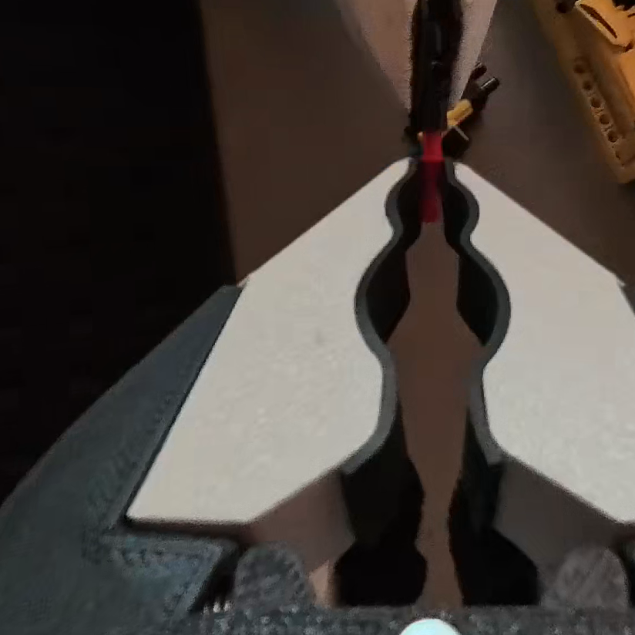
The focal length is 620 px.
How far is pixel <264, 85> from me, looking through this camera? Roughly is fine.
251 mm

How far is pixel <562, 380> from me, looking through this camera? Roughly is fine.
76 mm

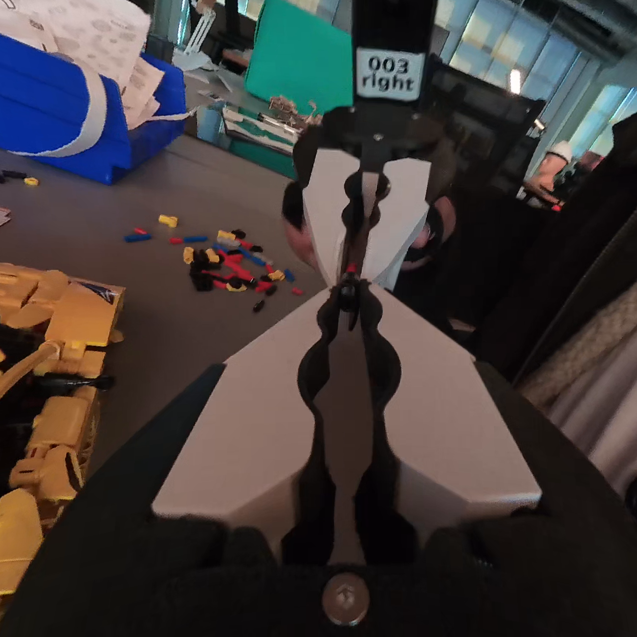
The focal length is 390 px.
How far is the blue bin located at <13, 84> from me, looking through this camera? Roughly is fine.
373 mm

How far is pixel <311, 519> from me, looking through this camera? Roughly is fine.
203 mm

